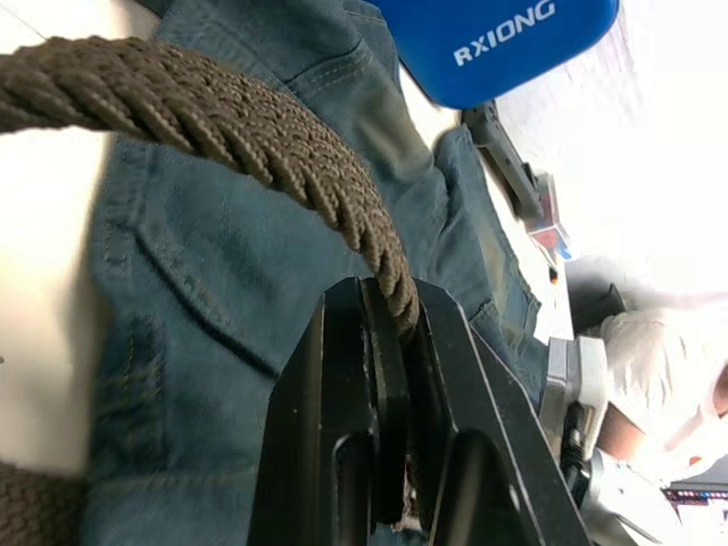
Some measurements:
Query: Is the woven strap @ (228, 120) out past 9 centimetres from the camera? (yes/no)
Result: No
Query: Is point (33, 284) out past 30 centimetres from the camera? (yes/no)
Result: No
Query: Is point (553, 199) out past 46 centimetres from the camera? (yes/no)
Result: Yes
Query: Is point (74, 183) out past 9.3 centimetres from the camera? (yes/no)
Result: Yes
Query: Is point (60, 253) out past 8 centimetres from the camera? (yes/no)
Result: Yes
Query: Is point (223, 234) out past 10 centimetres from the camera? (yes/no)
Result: Yes
